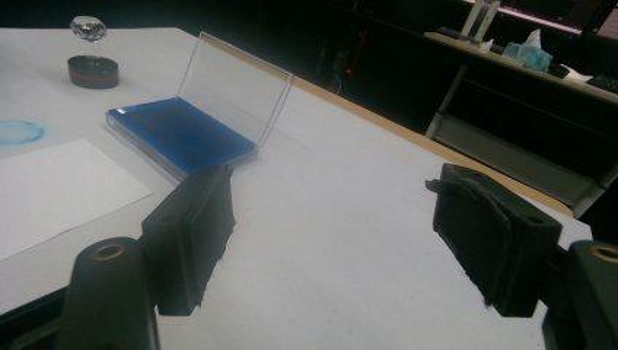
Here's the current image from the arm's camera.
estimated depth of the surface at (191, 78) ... 38 centimeters.
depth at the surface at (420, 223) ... 31 centimeters.
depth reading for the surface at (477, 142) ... 160 centimeters.
